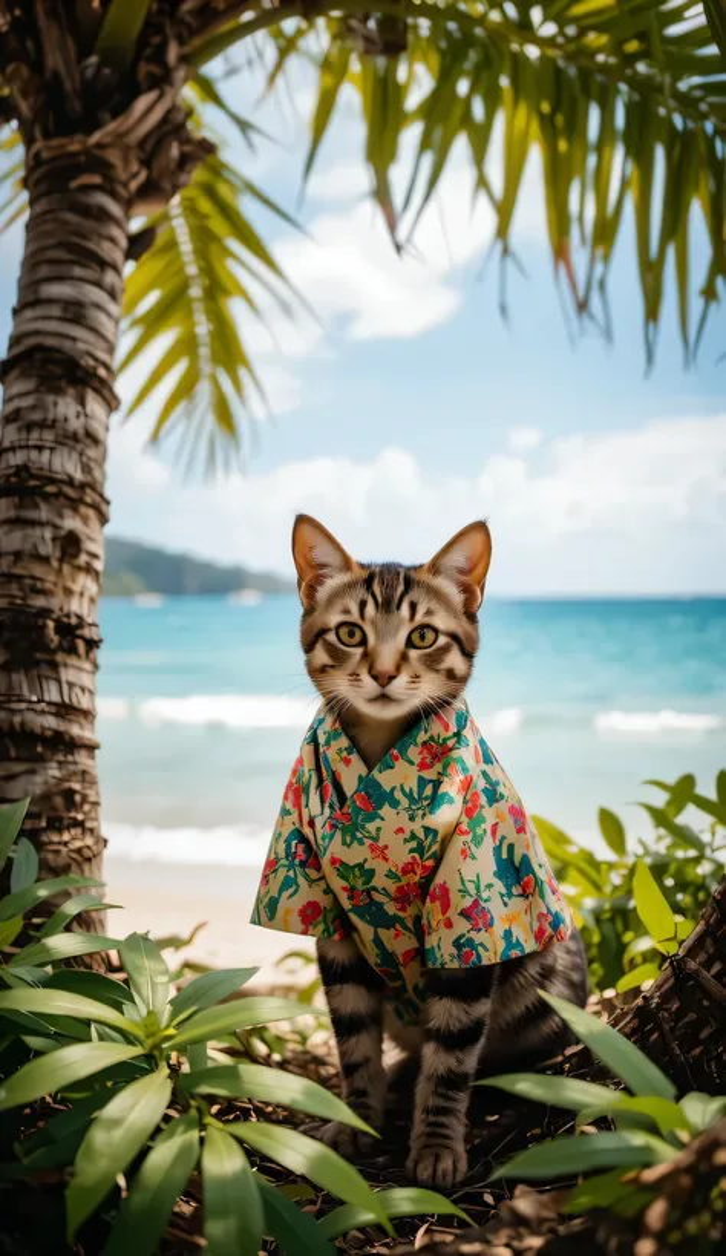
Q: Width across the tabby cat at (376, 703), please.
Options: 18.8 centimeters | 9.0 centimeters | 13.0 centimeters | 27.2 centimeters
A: 13.0 centimeters
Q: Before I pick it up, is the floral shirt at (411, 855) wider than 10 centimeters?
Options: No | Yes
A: Yes
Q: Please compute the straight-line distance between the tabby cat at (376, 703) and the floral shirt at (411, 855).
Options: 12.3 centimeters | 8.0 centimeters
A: 8.0 centimeters
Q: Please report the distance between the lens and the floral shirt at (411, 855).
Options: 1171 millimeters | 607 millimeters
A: 607 millimeters
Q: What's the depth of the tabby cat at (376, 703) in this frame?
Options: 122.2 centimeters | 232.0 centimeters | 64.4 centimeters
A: 64.4 centimeters
